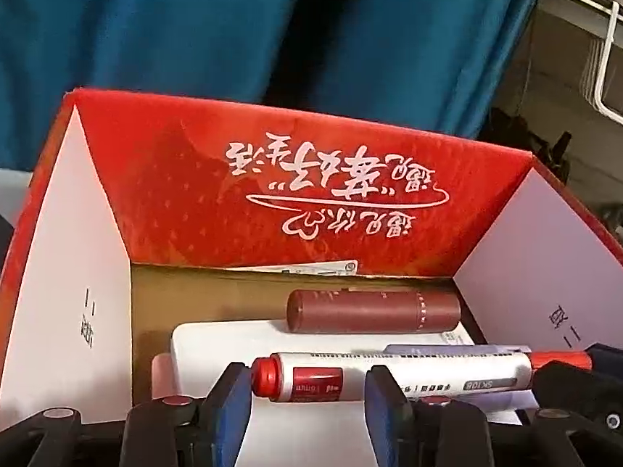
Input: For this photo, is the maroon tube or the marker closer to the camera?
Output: I'd say the marker.
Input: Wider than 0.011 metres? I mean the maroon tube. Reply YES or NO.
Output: YES.
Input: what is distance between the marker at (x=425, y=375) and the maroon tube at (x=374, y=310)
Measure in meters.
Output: Somewhere around 0.13 metres.
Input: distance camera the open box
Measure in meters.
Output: Estimated at 0.33 metres.
